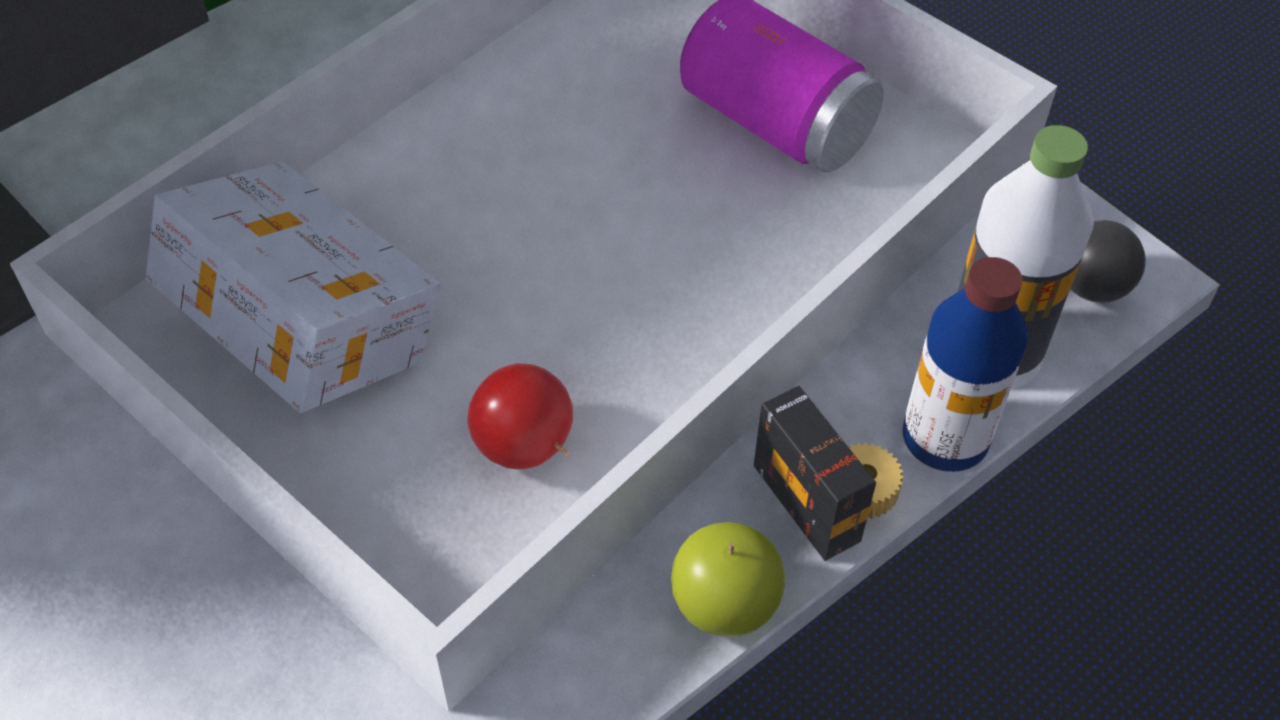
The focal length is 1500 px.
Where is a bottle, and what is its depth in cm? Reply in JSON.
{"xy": [967, 369], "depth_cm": 87.3}
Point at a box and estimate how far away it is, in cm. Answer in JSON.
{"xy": [290, 283], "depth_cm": 91.9}
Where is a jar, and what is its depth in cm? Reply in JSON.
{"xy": [781, 83], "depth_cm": 106.3}
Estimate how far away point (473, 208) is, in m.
1.086
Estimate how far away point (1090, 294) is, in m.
1.017
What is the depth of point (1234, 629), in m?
1.914
